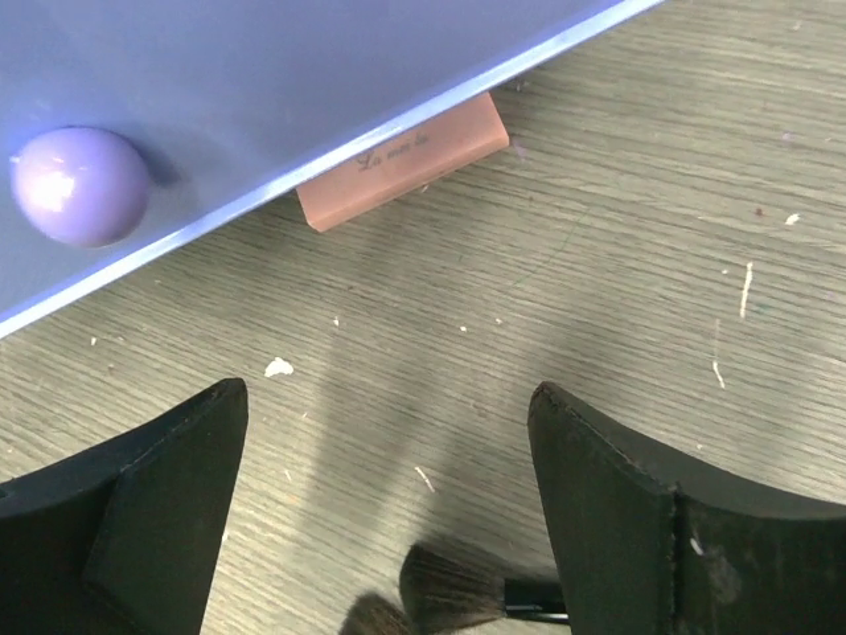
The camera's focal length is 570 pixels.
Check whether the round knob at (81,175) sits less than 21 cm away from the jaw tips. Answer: yes
